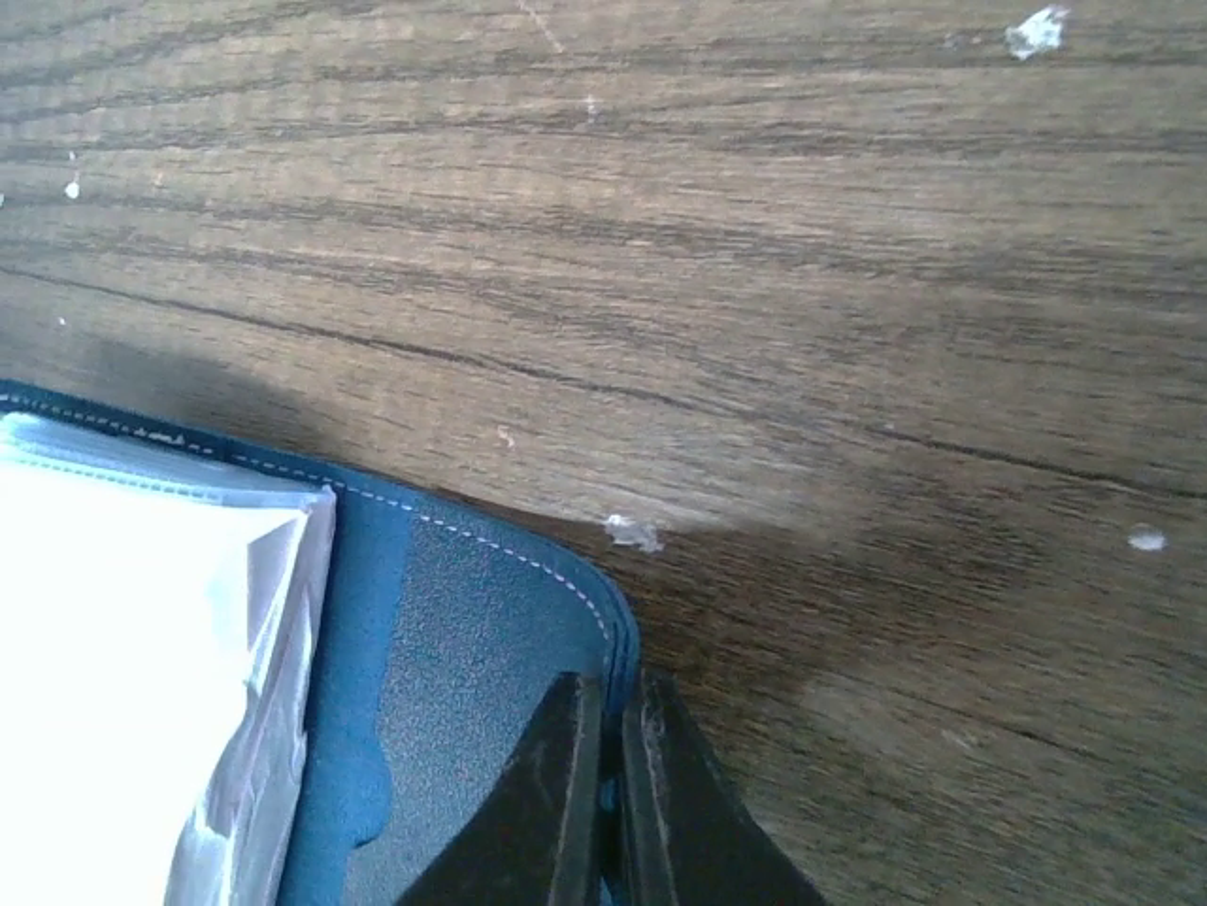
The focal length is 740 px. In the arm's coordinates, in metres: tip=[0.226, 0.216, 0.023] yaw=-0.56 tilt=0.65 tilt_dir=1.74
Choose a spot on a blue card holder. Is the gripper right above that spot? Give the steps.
Blue card holder: pixel (459, 612)
Going straight down, the gripper lands at: (611, 718)
Gap right in the image ≈ -0.030 m
Gap up in the image ≈ 0.010 m
Image right, in the arm's axes = (cos(yaw), sin(yaw)) = (cos(-0.56), sin(-0.56)) = (0.847, -0.531)
Image up, in the arm's axes = (-sin(yaw), cos(yaw)) = (0.531, 0.847)
Move = gap right × image right + gap up × image up = -0.030 × (0.847, -0.531) + 0.010 × (0.531, 0.847) = (-0.020, 0.024) m
New position = tip + move = (0.226, 0.216) + (-0.020, 0.024) = (0.206, 0.240) m
Length of the move = √((-0.020)² + 0.024²) = 0.031 m
Lined up (within 0.02 m)? 0.031 ≥ 0.02, so no
